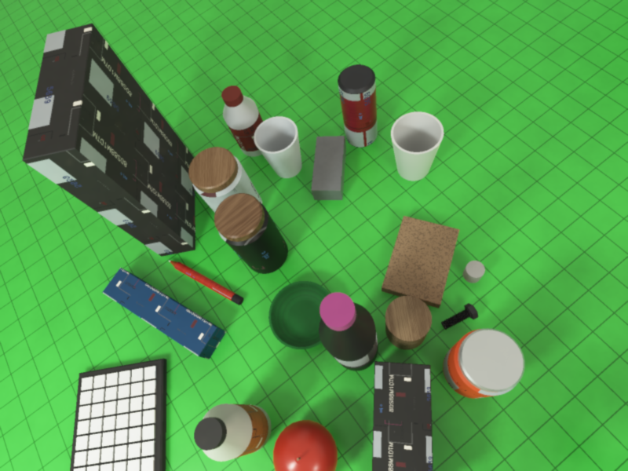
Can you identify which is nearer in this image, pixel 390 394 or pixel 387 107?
pixel 390 394

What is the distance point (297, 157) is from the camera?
64.0 cm

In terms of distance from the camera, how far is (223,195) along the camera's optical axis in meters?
0.56

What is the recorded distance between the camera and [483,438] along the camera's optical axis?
0.49 meters

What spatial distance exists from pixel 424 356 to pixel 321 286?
165mm

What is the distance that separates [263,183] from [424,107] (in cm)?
30.1

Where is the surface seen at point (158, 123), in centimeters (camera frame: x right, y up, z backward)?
(-23.0, 16.6, -60.7)

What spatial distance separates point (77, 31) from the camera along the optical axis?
1.556ft

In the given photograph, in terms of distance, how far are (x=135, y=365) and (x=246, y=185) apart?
0.30 metres

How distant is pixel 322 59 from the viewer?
773 mm

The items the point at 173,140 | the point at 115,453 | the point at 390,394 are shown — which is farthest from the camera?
the point at 173,140

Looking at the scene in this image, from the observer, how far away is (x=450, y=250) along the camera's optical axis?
0.57 m

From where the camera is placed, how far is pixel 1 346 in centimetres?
64.4

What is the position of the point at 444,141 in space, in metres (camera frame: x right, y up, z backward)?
(0.211, 0.151, -0.660)

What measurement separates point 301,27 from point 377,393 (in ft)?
2.29

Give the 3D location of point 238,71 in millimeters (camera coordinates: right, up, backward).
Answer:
(-148, 321, -797)

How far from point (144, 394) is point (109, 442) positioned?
0.07 metres

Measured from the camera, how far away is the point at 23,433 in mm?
584

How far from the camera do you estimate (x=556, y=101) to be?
0.66m

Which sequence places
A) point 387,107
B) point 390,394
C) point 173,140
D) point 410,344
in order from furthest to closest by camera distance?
point 387,107 → point 173,140 → point 410,344 → point 390,394

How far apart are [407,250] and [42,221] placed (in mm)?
636
